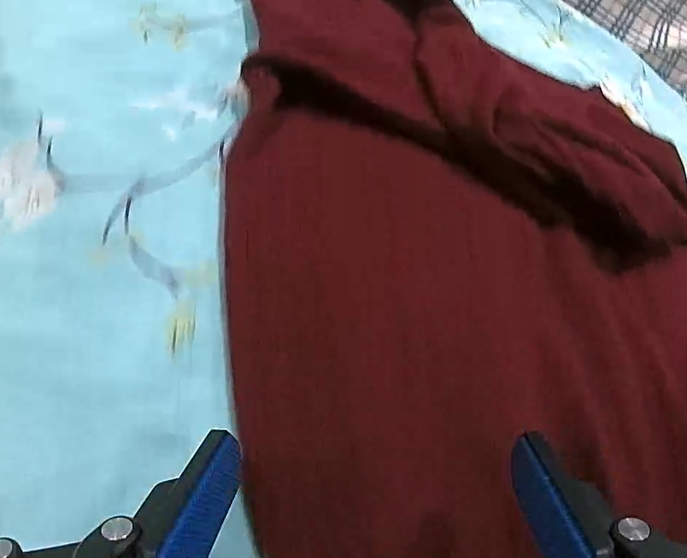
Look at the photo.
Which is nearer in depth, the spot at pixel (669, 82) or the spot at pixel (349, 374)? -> The spot at pixel (349, 374).
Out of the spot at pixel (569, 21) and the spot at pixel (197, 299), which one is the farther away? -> The spot at pixel (569, 21).
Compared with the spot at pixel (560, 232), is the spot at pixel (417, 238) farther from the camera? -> No.
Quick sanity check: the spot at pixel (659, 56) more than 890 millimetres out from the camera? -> No.
